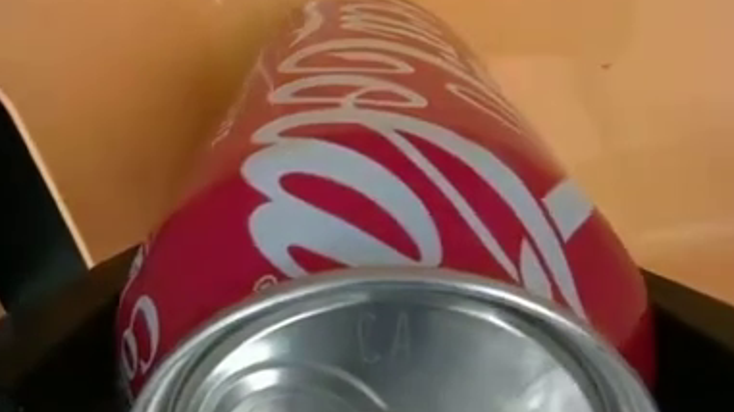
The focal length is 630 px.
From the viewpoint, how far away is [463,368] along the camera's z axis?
0.06 metres

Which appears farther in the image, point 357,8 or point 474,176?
point 357,8

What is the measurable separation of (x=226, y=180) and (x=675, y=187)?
0.15 meters

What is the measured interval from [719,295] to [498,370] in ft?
0.54

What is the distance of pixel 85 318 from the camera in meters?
0.07

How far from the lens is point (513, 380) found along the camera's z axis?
0.07m

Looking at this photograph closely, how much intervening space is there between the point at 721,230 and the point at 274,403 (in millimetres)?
170

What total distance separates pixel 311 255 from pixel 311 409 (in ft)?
0.05

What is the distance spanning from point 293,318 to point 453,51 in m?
0.08

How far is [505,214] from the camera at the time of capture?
0.228ft

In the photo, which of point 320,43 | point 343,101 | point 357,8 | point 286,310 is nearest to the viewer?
point 286,310

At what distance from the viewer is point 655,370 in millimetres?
82

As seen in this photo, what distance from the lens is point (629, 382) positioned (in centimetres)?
6.6

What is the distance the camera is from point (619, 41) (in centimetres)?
16.3

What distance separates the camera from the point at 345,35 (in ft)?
0.37

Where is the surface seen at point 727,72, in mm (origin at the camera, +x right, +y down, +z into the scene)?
(92, -34, 165)

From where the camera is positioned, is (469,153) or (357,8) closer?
(469,153)

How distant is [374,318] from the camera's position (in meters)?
0.06

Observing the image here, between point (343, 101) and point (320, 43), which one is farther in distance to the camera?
point (320, 43)

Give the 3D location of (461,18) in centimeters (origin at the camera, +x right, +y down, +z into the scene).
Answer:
(2.4, -4.9, 16.2)

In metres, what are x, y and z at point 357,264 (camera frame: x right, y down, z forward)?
(-0.001, 0.006, 0.062)

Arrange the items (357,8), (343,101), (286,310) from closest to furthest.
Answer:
(286,310) < (343,101) < (357,8)
